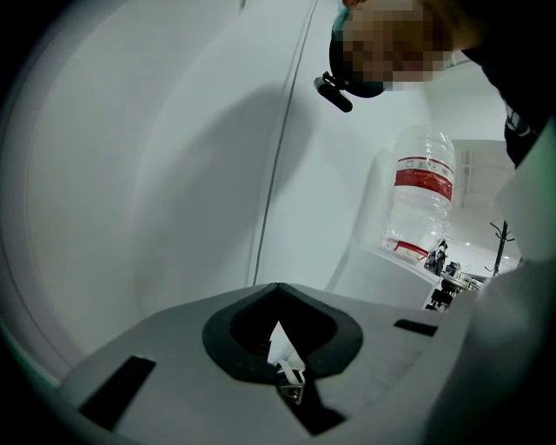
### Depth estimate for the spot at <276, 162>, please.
Roughly 28.4 cm.

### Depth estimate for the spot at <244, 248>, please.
Roughly 29.9 cm.

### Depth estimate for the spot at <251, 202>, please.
Roughly 28.4 cm.

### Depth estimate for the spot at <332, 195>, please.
Roughly 35.7 cm.

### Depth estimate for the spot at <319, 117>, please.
Roughly 29.2 cm.

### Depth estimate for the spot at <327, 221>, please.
Roughly 37.0 cm.

